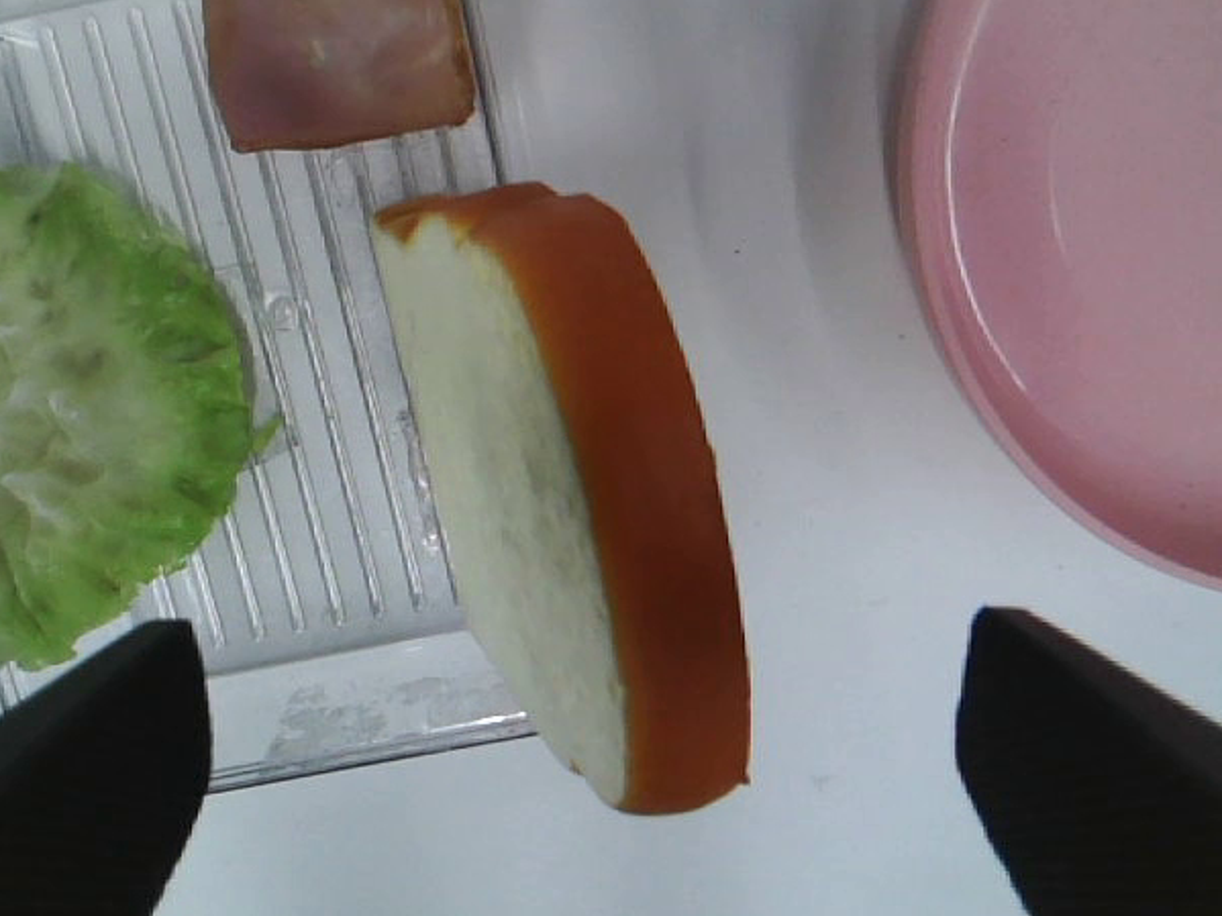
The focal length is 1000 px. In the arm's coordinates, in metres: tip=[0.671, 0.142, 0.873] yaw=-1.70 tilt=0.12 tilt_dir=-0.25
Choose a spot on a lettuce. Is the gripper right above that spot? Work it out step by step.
Lettuce: pixel (92, 429)
Spot straight below the gripper: (577, 627)
Error right in the image ≈ -0.114 m
Error up in the image ≈ -0.004 m
Image right, in the arm's axes = (cos(yaw), sin(yaw)) = (cos(-1.70), sin(-1.70)) = (-0.129, -0.992)
Image up, in the arm's axes = (-sin(yaw), cos(yaw)) = (0.992, -0.129)
Move = error right · image right + error up · image up = -0.114 · (-0.129, -0.992) + (-0.004) · (0.992, -0.129) = (0.011, 0.114) m
Goal = tip + move = (0.671, 0.142) + (0.011, 0.114) = (0.682, 0.256) m
Distance to move = √(0.011² + 0.114²) = 0.115 m
Lined up (within 0.02 m)? 0.115 ≥ 0.02, so no
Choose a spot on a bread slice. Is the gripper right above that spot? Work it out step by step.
Bread slice: pixel (559, 425)
Spot straight below the gripper: (577, 627)
Error right in the image ≈ -0.003 m
Error up in the image ≈ 0.028 m
Image right, in the arm's axes = (cos(yaw), sin(yaw)) = (cos(-1.70), sin(-1.70)) = (-0.129, -0.992)
Image up, in the arm's axes = (-sin(yaw), cos(yaw)) = (0.992, -0.129)
Move = error right · image right + error up · image up = -0.003 · (-0.129, -0.992) + 0.028 · (0.992, -0.129) = (0.028, -0.001) m
Goal = tip + move = (0.671, 0.142) + (0.028, -0.001) = (0.699, 0.141) m
Distance to move = √(0.028² + (-0.001)²) = 0.028 m
Lined up (within 0.02 m)? 0.028 ≥ 0.02, so no
